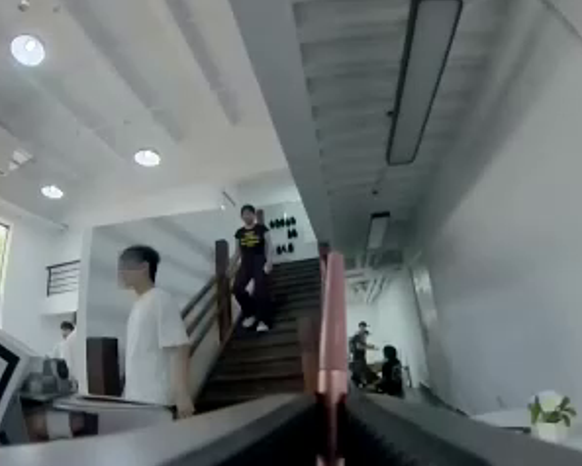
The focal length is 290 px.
**Question:** Can you tell how far pixel column 396, row 173 is from the camera? Give it in metres.
**Answer:** 2.81

**Question:** Which is farther out, pixel column 377, row 128 or the thin red strip located at column 328, row 335?
**Answer:** pixel column 377, row 128

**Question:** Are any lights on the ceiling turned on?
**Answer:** Yes, round ones at the upper left

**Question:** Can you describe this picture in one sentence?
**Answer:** A wide view of a bright indoor space with white walls shows several people, one of them on a dark staircase, with dark gripper parts and a pinkish-red upright piece in the foreground.

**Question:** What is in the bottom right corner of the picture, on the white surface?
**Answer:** A potted plant with white flowers

